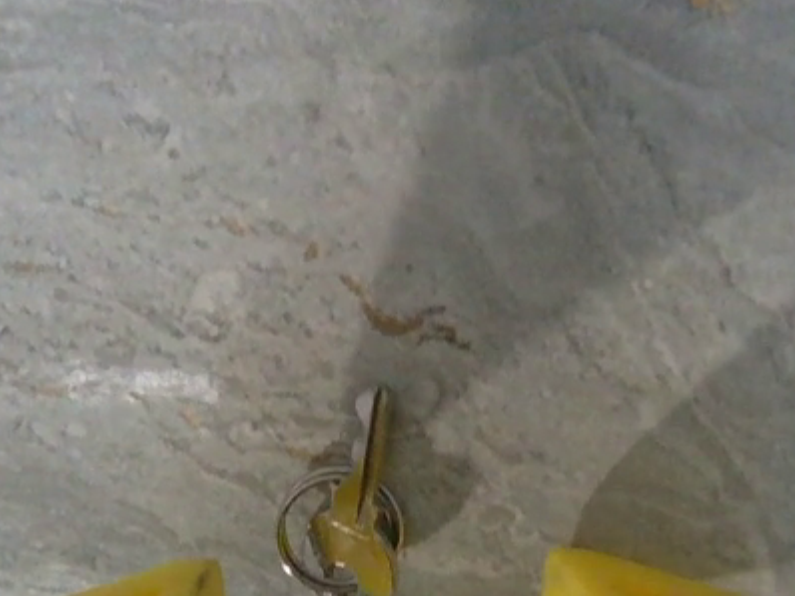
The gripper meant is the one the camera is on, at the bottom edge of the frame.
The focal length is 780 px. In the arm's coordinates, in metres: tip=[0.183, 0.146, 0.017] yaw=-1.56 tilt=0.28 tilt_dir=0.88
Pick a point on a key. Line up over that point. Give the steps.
Key: at (362, 497)
Spot straight below the gripper: (389, 582)
Error right in the picture ~ -0.003 m
Error up in the picture ~ 0.011 m
Picture right, in the arm's axes = (cos(yaw), sin(yaw)) = (cos(-1.56), sin(-1.56)) = (0.011, -1.000)
Picture up, in the arm's axes = (-sin(yaw), cos(yaw)) = (1.000, 0.011)
Move = error right * picture right + error up * picture up = -0.003 * (0.011, -1.000) + 0.011 * (1.000, 0.011) = (0.011, 0.003) m
Target = tip + move = (0.183, 0.146) + (0.011, 0.003) = (0.194, 0.149) m
Length of the move = sqrt(0.011**2 + 0.003**2) = 0.011 m
Lined up before moving (within 0.02 m)? 0.011 < 0.02, so yes
